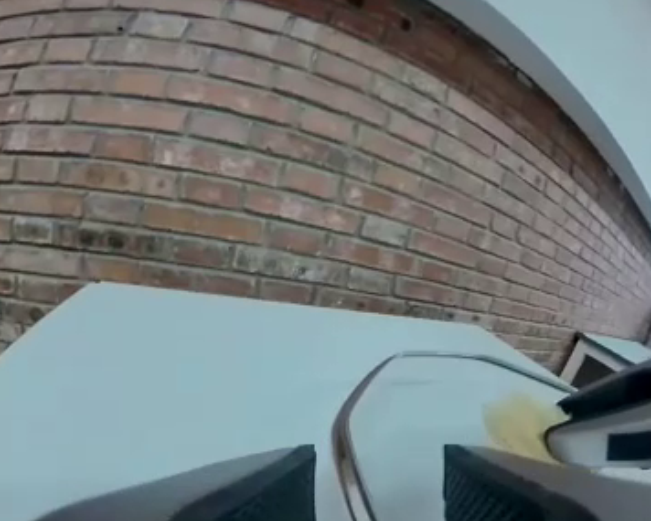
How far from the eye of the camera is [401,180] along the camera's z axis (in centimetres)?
61.4

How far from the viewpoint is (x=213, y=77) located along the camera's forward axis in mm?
492

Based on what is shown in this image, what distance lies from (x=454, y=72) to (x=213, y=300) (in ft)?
2.375

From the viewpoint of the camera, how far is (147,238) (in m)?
0.526

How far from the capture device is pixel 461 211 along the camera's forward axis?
66.9cm

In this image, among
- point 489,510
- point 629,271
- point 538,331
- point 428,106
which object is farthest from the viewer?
point 629,271

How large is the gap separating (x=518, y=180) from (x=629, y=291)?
1396 millimetres

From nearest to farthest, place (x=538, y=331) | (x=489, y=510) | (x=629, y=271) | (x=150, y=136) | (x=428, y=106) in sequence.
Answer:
1. (x=489, y=510)
2. (x=150, y=136)
3. (x=428, y=106)
4. (x=538, y=331)
5. (x=629, y=271)

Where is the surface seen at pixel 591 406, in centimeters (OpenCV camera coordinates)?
(19.9, 10.5, 13.0)

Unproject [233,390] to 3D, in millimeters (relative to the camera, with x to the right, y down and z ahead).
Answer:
(-93, 121, 247)

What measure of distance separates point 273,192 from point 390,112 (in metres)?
0.303

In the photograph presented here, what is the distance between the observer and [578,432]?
0.334ft

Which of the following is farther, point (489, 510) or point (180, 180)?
point (180, 180)

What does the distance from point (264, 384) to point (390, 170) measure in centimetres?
51.2

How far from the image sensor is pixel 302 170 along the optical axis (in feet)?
1.854

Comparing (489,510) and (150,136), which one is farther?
(150,136)

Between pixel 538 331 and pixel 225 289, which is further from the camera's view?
pixel 538 331

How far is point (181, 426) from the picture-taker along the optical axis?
18.8 centimetres

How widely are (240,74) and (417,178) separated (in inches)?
16.83

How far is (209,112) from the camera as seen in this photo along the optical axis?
1.658 ft

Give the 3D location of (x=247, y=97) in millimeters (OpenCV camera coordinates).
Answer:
(-154, -312, 514)

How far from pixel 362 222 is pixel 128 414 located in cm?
53.4

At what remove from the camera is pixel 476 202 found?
0.673 metres
